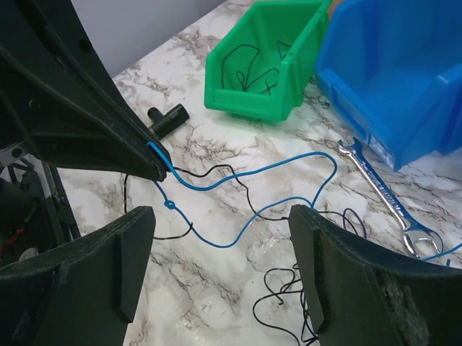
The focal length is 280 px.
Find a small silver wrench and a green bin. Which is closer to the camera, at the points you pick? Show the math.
Small silver wrench: pixel (416, 233), depth ≈ 24.6 cm
Green bin: pixel (260, 68), depth ≈ 44.8 cm
Depths: 24.6 < 44.8
Closer: small silver wrench
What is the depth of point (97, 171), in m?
0.438
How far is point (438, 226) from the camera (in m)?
0.247
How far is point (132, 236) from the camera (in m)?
0.116
